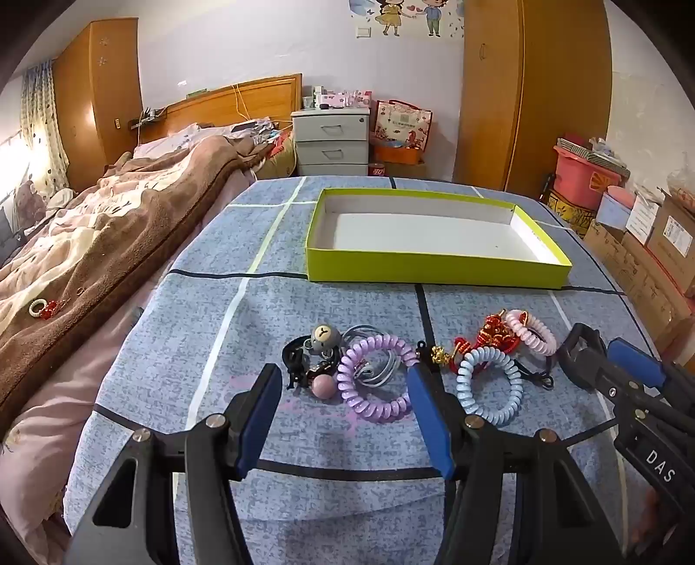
Distance of the shallow green box at 434,264 from the lens (cm)? 21.4
Say the depth of the blue-grey checked cloth at 282,308. Use cm. 21.0
